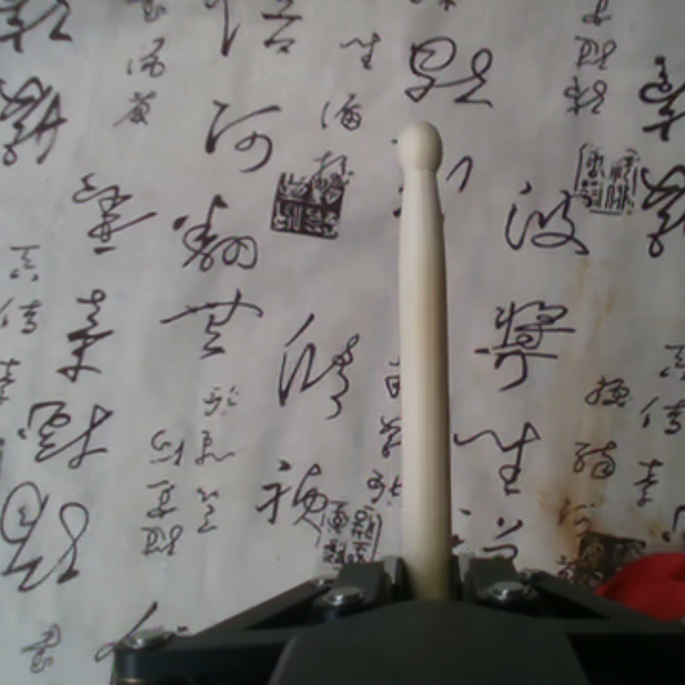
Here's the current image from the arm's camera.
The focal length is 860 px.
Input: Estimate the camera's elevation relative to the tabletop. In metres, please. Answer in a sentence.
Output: It's 0.394 metres up.
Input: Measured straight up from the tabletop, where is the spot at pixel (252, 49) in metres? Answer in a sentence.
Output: Its height is 0.000 metres.
